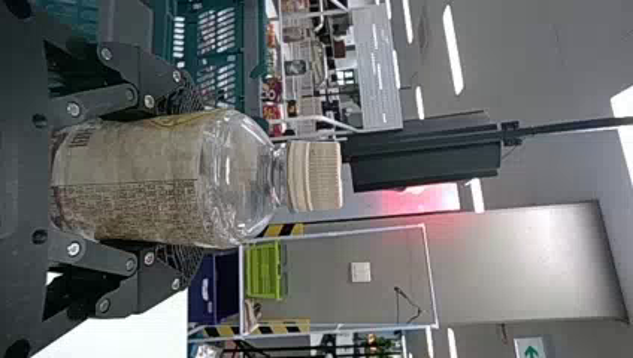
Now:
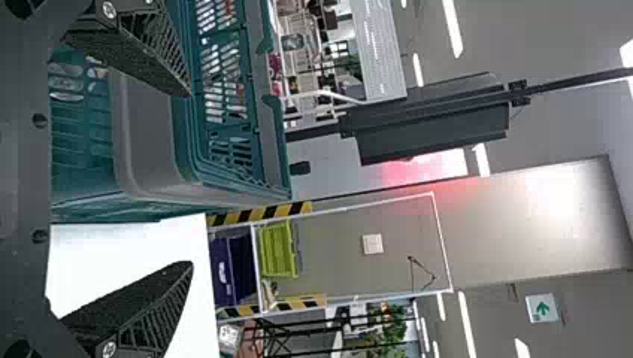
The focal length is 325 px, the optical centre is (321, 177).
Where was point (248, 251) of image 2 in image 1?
[234, 269]
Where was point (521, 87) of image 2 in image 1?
[513, 128]
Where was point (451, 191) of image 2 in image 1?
[443, 225]
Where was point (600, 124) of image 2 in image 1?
[592, 170]
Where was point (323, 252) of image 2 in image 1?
[310, 277]
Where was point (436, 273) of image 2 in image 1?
[422, 307]
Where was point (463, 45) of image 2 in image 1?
[464, 83]
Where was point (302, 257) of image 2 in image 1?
[288, 279]
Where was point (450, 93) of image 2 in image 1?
[444, 128]
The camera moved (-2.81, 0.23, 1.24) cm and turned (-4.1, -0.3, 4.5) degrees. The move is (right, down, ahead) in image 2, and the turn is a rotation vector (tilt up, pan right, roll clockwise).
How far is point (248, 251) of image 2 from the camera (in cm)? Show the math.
In image 1: (234, 269)
Lens distortion: small
With the camera's turn undone = (234, 269) rotated by (4.1, 0.3, -4.5) degrees = (244, 251)
Disparity in x = 244 − 248 = -4 px, too small to triangulate
Depth by eye ≈ 206.2 cm
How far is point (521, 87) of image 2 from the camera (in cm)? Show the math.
In image 1: (513, 128)
Lens distortion: small
With the camera's turn undone = (513, 128) rotated by (4.1, 0.3, -4.5) degrees = (513, 88)
Disparity in x = 513 − 521 = -8 px, too small to triangulate
Depth by eye ≈ 142.4 cm
